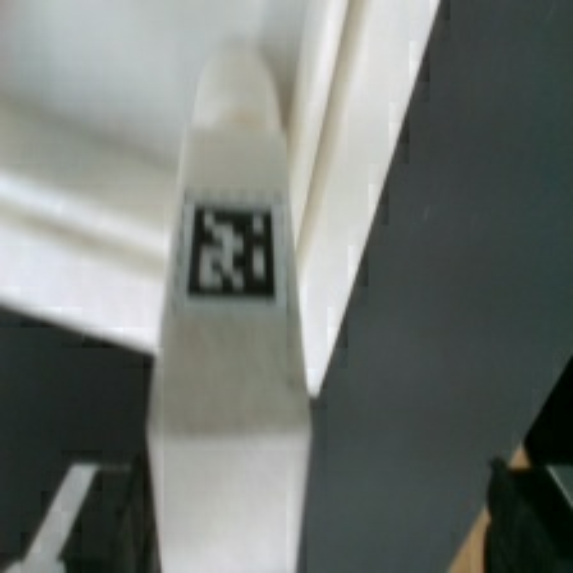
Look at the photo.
### For the surface at [195, 433] and the surface at [326, 344], which is farther from the camera?
The surface at [326, 344]

### For the surface at [466, 47] and the surface at [193, 241], which is farther from the camera?
The surface at [466, 47]

### For the surface at [384, 221] and the surface at [282, 98], which is farther from the camera?
The surface at [384, 221]

### I'd like the distance from the camera to the surface at [454, 111]. Report lengths in mm.
170 millimetres

### how far is the surface at [454, 111] from the surface at [466, 47] in real life
Report lengths in mm.
15 millimetres

### The surface at [326, 344] is how far from the surface at [384, 221], in mm?
45 millimetres

### If you measured straight from the surface at [282, 98] to the surface at [195, 433] with a ruler, what would you get, in mm?
101 millimetres

